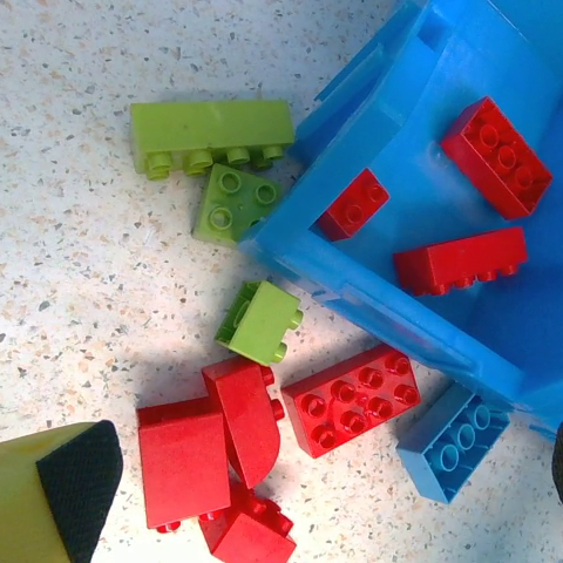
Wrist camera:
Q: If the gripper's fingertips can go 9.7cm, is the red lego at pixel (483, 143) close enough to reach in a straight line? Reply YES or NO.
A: NO
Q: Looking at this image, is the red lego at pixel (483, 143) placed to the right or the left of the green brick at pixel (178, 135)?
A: right
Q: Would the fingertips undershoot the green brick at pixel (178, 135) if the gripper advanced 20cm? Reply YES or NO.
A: NO
